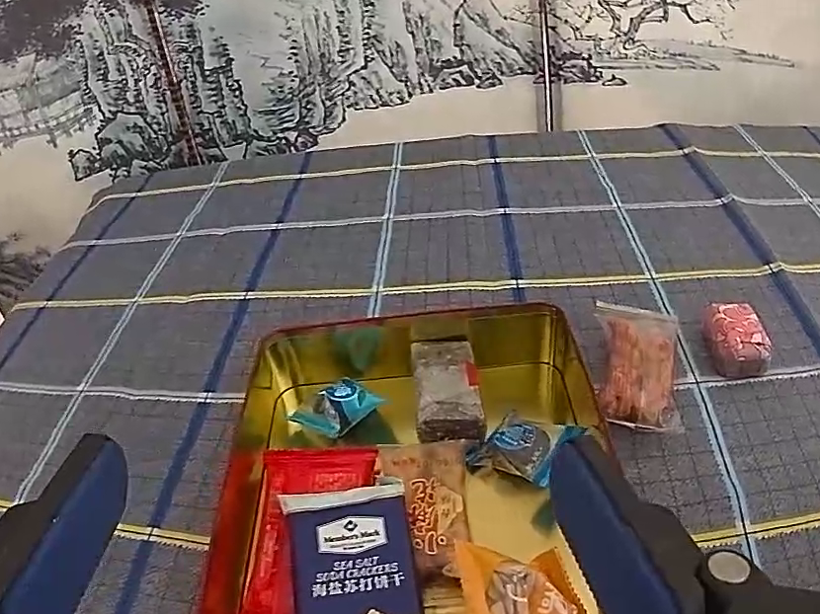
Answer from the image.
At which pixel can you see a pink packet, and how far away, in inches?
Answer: (x=743, y=339), 12.2 inches
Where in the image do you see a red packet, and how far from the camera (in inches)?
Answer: (x=288, y=546), 10.6 inches
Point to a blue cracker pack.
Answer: (x=358, y=595)
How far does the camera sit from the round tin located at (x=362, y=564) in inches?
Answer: No round tin in this image
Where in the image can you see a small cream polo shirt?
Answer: Not in view
